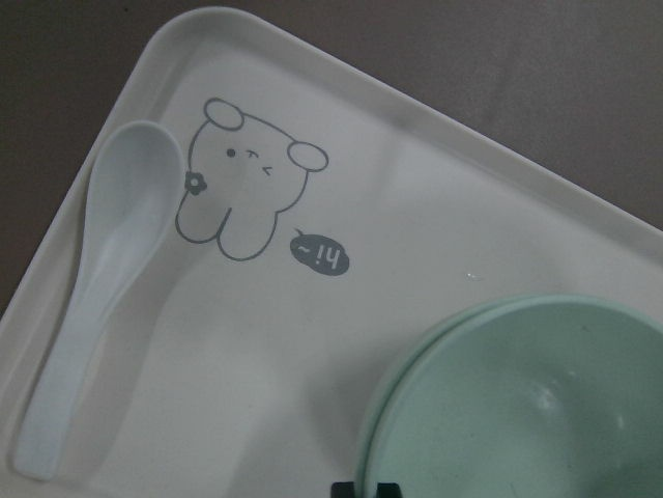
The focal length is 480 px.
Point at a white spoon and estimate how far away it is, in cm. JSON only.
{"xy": [137, 175], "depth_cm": 19.3}
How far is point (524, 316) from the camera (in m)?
0.180
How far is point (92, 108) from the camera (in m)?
0.204
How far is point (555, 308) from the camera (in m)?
0.178
